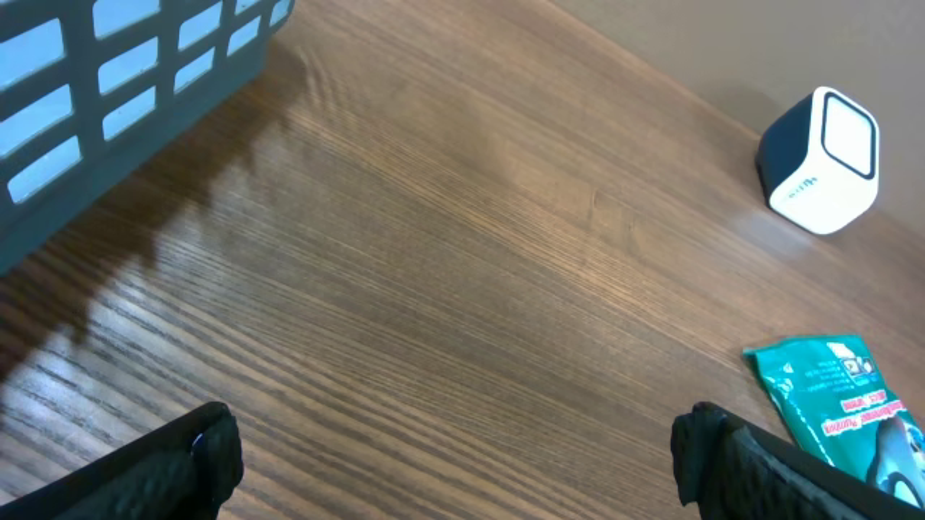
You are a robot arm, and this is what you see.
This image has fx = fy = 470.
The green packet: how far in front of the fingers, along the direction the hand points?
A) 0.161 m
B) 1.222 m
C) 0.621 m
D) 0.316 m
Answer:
A)
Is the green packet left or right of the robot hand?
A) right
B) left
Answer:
A)
